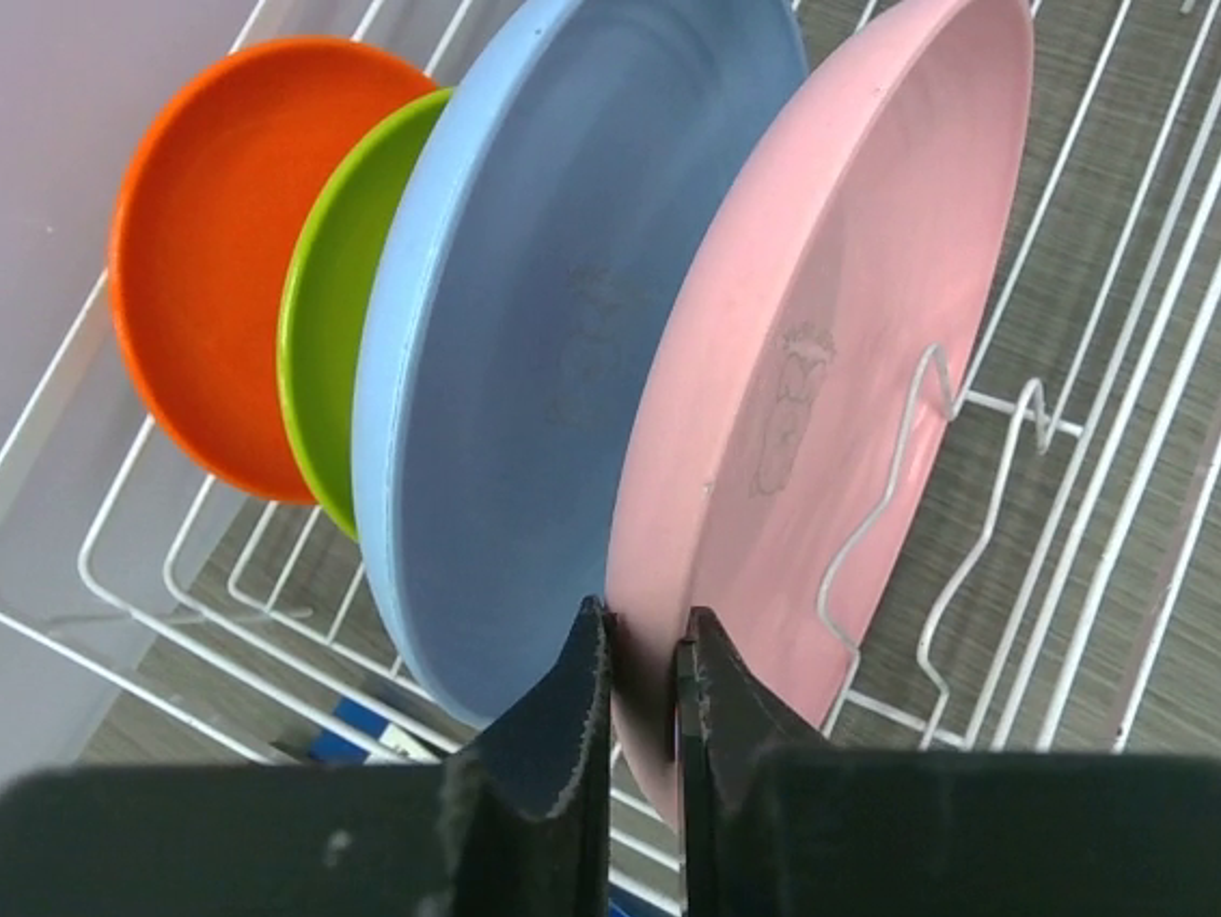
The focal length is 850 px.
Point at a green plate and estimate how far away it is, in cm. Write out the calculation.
Location: (339, 247)
Edge pixels: (305, 477), (382, 121)
Size in pixels = sqrt((382 - 305)**2 + (477 - 121)**2) = 364 px
True size ~ 9.4 cm
Depth = focal length * true size / size in pixels = 850 * 9.4 / 364 = 22.0 cm
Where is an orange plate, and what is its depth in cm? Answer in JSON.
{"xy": [229, 171], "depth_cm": 24.8}
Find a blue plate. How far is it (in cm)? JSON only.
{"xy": [579, 162], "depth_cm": 18.4}
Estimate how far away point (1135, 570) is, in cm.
28.5
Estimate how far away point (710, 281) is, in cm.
11.9
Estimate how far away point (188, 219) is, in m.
0.243
